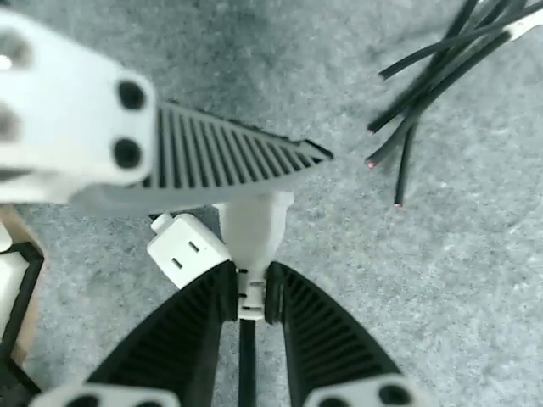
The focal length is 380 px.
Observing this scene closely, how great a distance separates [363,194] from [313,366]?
0.141m

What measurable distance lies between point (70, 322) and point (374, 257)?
172 mm

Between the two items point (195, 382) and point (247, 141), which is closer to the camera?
point (195, 382)

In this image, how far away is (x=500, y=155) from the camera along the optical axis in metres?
0.221

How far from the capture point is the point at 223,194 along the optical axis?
0.094 meters

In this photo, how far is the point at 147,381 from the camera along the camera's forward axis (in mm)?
79

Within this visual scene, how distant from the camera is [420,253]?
8.66 inches

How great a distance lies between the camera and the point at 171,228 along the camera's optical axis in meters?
0.198

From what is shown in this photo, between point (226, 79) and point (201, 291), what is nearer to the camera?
point (201, 291)

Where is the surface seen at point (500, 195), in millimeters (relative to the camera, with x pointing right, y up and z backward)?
(127, 5, -222)

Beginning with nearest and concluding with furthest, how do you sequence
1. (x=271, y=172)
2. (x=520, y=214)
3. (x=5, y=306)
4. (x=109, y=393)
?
1. (x=109, y=393)
2. (x=271, y=172)
3. (x=5, y=306)
4. (x=520, y=214)

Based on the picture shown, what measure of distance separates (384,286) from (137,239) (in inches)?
5.59

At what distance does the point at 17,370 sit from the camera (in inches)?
8.26

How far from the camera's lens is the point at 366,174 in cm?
21.7

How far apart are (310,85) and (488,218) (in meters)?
0.128

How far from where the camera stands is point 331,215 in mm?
216

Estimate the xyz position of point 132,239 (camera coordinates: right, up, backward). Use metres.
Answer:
(-0.082, -0.019, -0.211)

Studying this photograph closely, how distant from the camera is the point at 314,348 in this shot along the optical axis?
0.305 ft

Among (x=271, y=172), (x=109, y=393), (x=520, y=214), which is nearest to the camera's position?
(x=109, y=393)

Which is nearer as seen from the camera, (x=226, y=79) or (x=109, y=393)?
(x=109, y=393)

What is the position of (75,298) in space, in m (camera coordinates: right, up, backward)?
(-0.112, -0.052, -0.209)

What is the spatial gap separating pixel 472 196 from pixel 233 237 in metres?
0.158
